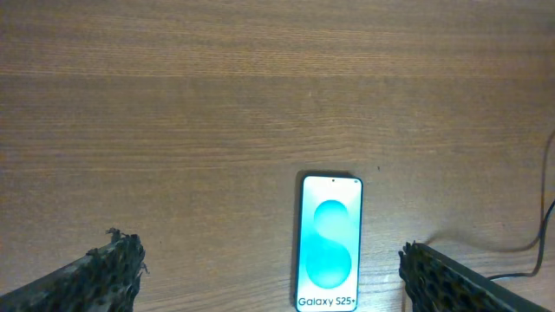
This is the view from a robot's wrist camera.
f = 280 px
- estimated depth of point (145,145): 306 millimeters
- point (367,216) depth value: 350 millimeters
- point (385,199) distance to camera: 357 millimeters
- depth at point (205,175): 316 millimeters
